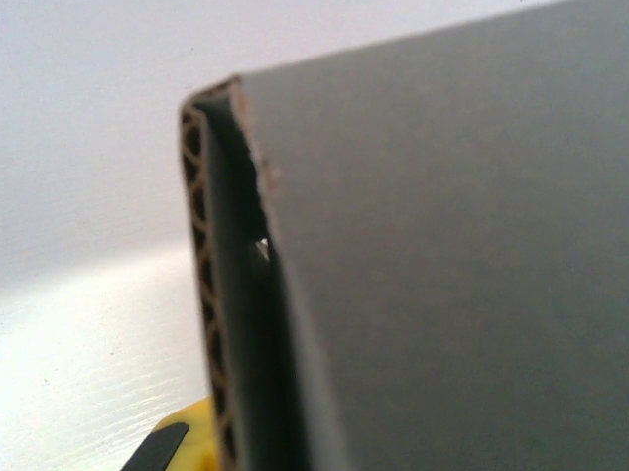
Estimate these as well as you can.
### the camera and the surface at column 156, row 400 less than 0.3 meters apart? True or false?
True

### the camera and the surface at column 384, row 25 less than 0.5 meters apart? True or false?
True

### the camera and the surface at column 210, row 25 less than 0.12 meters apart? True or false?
False

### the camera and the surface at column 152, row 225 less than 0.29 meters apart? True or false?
True

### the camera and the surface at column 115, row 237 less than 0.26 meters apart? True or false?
True

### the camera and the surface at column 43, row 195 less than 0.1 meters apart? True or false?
False

